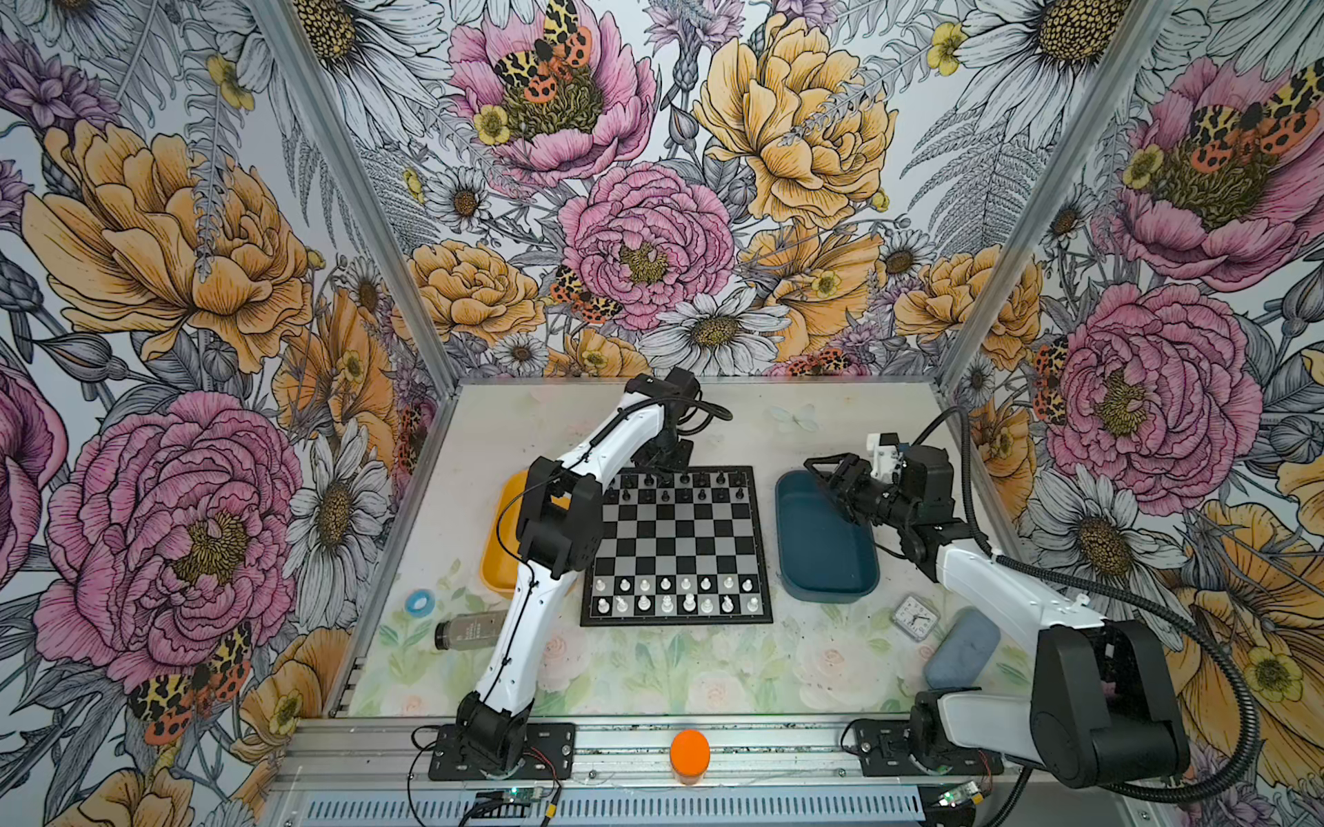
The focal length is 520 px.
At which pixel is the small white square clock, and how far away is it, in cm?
(914, 616), 86.3 cm
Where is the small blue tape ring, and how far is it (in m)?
(420, 603), 0.890 m
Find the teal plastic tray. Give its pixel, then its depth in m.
(827, 555), 0.930 m
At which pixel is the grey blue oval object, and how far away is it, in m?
(962, 654), 0.812 m
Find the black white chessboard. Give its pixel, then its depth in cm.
(674, 545), 94.7 cm
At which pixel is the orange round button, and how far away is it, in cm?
(689, 752), 67.0 cm
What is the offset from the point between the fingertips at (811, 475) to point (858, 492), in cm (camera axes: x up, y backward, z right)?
-1.8, 9.2, 4.7
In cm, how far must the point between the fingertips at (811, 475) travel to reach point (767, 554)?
18.0
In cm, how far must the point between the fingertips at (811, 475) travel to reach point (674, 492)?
27.6
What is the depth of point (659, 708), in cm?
79.4
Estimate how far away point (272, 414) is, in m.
0.73
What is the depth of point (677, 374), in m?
0.87
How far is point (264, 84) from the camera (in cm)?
72.0
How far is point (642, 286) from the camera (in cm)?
107.7
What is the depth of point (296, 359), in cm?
77.4
